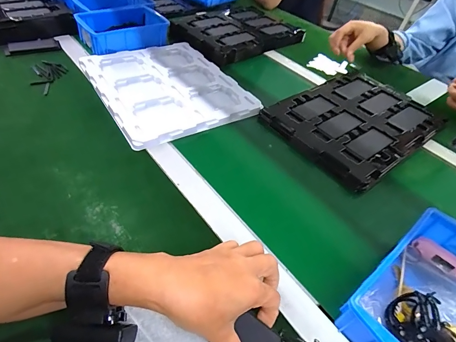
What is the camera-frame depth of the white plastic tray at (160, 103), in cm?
63.0
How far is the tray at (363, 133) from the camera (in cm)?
60.6
